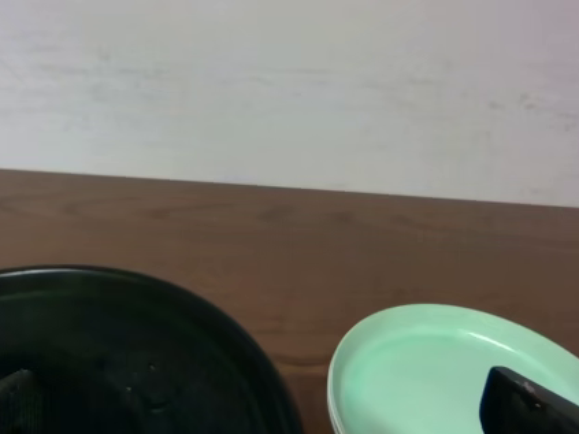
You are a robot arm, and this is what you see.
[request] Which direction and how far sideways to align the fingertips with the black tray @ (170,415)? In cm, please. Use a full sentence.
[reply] For the fingers to line up with the black tray, the hand should shift 5.4 cm left.
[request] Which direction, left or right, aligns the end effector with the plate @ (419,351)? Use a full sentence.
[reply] The lateral correction needed for the plate @ (419,351) is to the right.
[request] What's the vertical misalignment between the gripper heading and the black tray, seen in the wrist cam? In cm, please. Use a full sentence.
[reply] In the gripper's frame, the black tray's up/down displacement from the approach line is 14.6 cm down.
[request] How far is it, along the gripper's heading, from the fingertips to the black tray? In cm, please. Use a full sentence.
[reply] Ignoring sideways offset, the black tray is ahead of the fingertips along the tool axis by 14.0 cm.
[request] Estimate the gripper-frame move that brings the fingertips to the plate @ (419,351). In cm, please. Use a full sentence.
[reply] In the gripper's frame, the offset from the fingertips to the plate @ (419,351) is 12.4 cm right, 14.0 cm down and 20.0 cm forward.
